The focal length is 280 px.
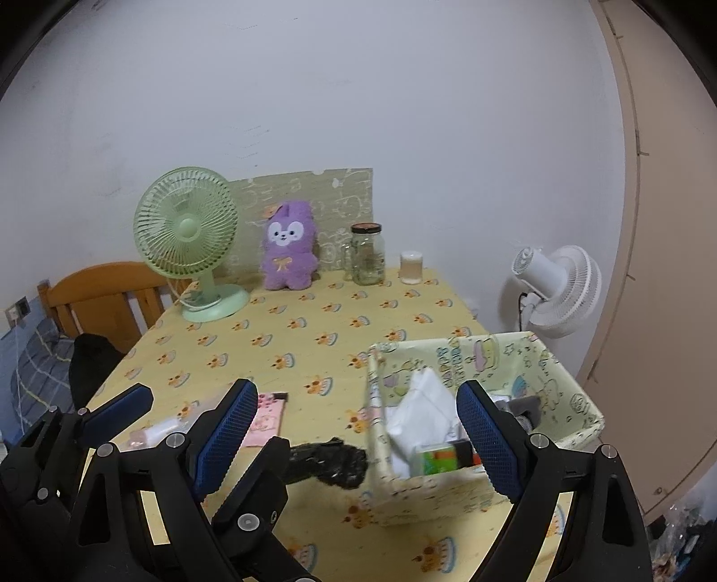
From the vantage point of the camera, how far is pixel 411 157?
64.1 centimetres

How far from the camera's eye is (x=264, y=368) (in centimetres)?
39.7

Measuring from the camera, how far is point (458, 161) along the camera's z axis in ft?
2.127

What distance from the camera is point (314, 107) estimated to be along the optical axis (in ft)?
1.840

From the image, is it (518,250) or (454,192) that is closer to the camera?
(454,192)

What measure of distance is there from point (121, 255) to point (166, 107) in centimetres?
49.7

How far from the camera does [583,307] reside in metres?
0.537

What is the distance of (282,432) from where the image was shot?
0.292 metres

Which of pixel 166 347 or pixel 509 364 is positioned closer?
pixel 509 364

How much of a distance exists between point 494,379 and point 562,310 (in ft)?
1.630

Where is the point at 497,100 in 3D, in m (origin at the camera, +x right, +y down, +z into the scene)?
(0.410, -0.605, 0.556)

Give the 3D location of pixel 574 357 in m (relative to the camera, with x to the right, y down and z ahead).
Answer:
(1.052, 0.237, 1.015)

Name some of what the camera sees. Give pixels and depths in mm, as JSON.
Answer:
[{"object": "crumpled black bag", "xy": [331, 461], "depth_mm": 227}, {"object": "purple plush toy", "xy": [290, 254], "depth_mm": 628}, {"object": "printed fabric basket", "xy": [577, 399], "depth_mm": 183}]

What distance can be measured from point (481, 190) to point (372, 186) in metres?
0.320

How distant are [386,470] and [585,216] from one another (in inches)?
43.30

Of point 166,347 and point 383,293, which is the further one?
point 383,293

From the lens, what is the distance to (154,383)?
1.154ft

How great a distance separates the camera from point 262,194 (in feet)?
2.154
